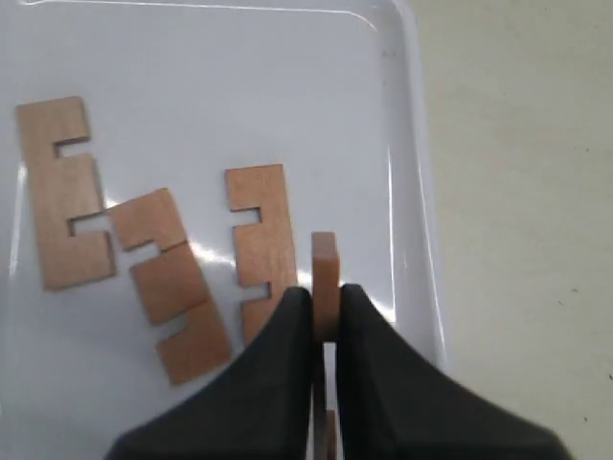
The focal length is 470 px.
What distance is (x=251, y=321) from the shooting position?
0.21 meters

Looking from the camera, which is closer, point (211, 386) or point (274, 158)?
point (211, 386)

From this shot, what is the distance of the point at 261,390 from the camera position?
2.75 inches

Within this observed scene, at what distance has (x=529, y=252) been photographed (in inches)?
9.65

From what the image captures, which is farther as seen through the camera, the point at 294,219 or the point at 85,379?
the point at 294,219

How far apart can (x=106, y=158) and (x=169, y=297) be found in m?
0.07

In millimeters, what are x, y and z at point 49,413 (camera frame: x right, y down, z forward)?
(-100, 79, 187)

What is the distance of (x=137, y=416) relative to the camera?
0.19m

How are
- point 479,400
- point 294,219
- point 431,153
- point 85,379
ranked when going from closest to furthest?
point 479,400, point 85,379, point 294,219, point 431,153

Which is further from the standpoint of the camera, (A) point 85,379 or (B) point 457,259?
(B) point 457,259

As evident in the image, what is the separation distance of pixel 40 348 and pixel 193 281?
2.53 inches

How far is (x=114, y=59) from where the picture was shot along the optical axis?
22.0cm

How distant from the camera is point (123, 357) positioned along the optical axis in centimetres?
19.6

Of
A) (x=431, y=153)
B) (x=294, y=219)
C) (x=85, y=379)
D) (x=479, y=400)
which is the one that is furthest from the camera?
(x=431, y=153)

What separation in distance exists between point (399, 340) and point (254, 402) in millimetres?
33

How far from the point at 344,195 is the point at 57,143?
5.11 inches

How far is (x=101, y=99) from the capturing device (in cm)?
21.5

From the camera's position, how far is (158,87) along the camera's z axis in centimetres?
22.2

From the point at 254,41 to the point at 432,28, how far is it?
0.328ft

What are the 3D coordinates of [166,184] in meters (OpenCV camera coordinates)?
(-0.063, -0.012, 0.213)

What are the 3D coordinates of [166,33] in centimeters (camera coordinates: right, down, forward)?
(-6.7, -8.5, 22.8)

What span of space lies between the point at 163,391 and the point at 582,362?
202 millimetres

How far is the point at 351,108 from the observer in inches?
9.45
